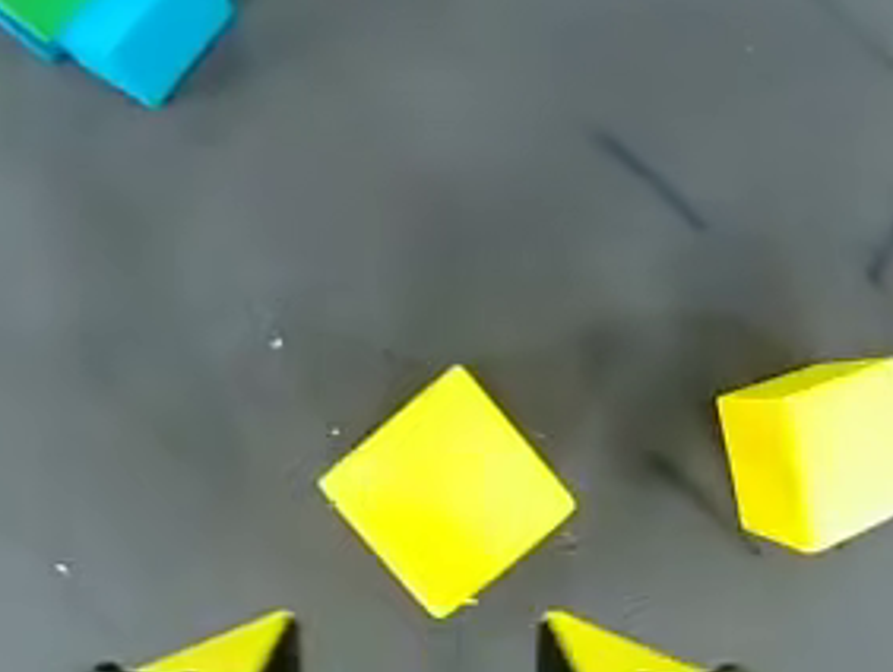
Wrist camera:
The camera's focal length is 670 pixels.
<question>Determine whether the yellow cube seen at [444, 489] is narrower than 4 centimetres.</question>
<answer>yep</answer>
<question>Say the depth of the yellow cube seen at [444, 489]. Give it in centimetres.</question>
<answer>10.4 centimetres</answer>
